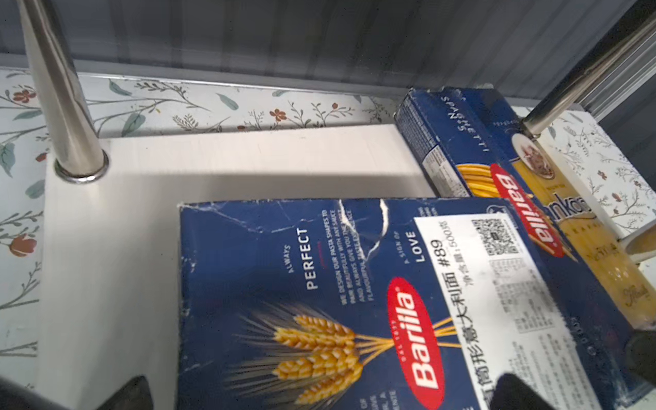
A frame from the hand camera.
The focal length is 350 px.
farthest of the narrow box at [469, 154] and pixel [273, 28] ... pixel [273, 28]
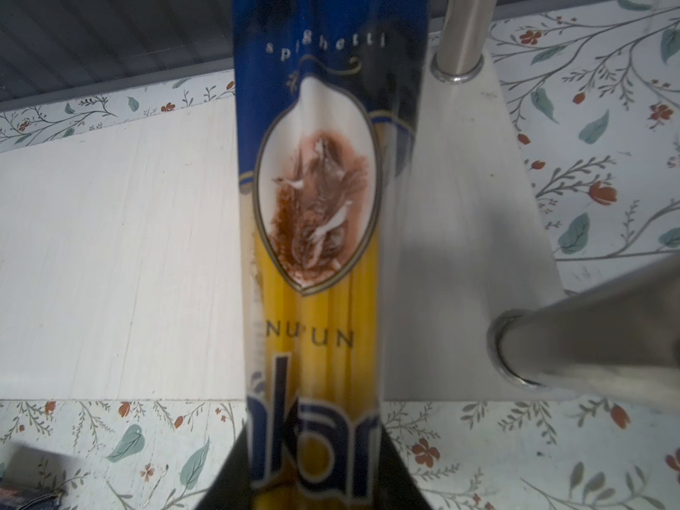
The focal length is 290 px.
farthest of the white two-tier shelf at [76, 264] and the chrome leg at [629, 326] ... white two-tier shelf
